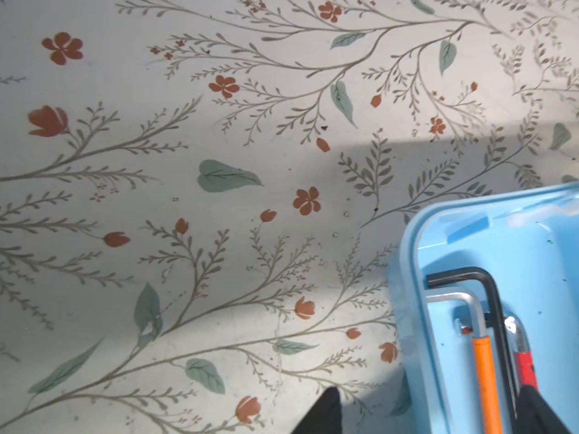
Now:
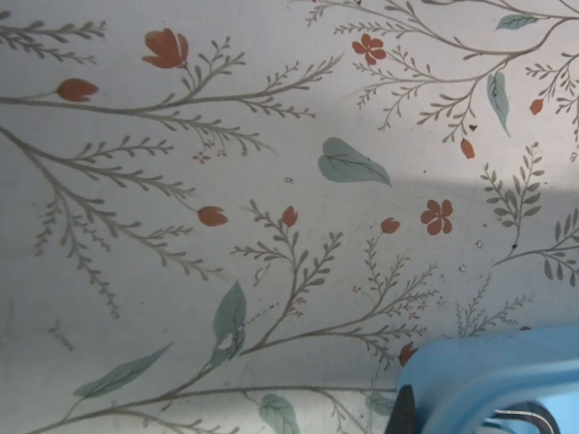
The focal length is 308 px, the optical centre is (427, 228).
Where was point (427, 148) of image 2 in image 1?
[288, 151]
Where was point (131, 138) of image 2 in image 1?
[33, 195]
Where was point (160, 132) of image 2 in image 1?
[57, 186]
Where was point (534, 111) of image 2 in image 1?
[375, 104]
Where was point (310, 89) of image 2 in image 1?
[180, 127]
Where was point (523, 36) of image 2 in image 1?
[354, 49]
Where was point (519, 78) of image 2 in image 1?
[357, 82]
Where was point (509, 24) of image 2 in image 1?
[342, 42]
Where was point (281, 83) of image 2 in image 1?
[154, 128]
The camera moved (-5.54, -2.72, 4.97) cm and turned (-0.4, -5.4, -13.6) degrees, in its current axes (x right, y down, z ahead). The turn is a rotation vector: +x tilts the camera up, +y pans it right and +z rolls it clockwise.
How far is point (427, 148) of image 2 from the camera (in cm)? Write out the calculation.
Match in image 1: (288, 151)
Lens distortion: small
Corrected for the turn = (288, 151) rotated by (0.4, 5.4, 13.6) degrees = (342, 125)
Parallax in x = 342 − 427 = -85 px
Pixels from centre = 342 − 427 = -85 px
Depth = (focal length × move right − pixels from centre × move ahead) ÷ parallax = (308 × (-5.54) − (-85) × 4.97) ÷ (-85) = (-1706.32 − (-422.45)) ÷ (-85) = -1283.87 ÷ (-85) = 15.1 cm
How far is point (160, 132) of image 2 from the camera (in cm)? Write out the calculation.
Match in image 1: (57, 186)
Lens distortion: small, but non-square pixels can throw off triangulation
Depth ≈ 11.8 cm
